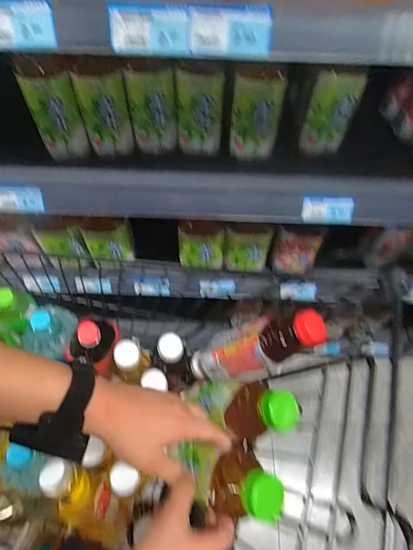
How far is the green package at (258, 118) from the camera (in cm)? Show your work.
Edge pixels: (261, 64), (251, 160)
True size ~ 14.3 cm
Size in pixels = sqrt((261 - 251)**2 + (160 - 64)**2) = 97 px
Focal length ~ 350 px
Depth = focal length * true size / size in pixels = 350 * 14.3 / 97 = 51.6 cm
